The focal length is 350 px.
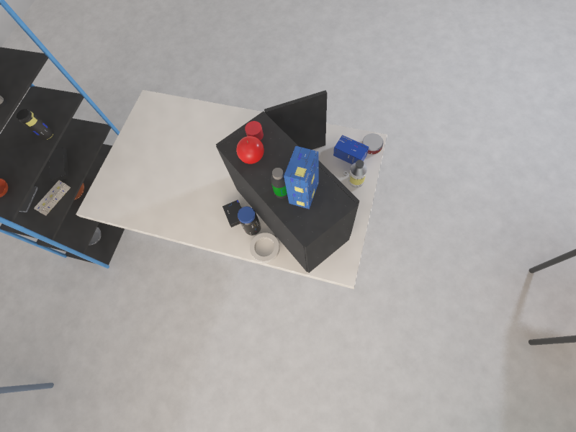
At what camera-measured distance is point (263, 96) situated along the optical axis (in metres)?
2.524

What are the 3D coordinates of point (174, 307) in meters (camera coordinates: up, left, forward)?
(-0.523, 0.646, 1.999)

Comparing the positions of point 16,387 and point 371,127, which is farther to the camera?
point 371,127

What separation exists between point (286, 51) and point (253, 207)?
5.874ft

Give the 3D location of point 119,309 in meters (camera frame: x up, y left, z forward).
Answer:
(-0.541, 0.968, 2.020)

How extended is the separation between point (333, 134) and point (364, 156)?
0.184 m

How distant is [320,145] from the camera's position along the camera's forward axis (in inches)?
57.92

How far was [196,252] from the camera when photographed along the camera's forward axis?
2115 millimetres

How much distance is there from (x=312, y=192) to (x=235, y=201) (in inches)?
18.99

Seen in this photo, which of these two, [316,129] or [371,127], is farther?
[371,127]

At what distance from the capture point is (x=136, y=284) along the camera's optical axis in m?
2.071

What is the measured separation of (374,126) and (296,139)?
1.155m

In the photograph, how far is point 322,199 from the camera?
1.041 metres

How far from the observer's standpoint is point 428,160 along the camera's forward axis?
2220 mm

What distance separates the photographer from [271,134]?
114.4 cm

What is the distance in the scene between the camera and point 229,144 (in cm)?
114.3

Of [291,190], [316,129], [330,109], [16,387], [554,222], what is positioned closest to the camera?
[291,190]

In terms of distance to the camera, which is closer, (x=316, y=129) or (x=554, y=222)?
(x=316, y=129)

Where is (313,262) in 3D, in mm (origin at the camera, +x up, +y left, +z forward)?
(-159, -88, 1202)

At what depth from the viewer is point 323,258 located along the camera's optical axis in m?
1.260

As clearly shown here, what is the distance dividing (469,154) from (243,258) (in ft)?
5.493

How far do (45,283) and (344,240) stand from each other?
6.229ft

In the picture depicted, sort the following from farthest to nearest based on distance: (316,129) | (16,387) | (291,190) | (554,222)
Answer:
(554,222) > (16,387) > (316,129) > (291,190)
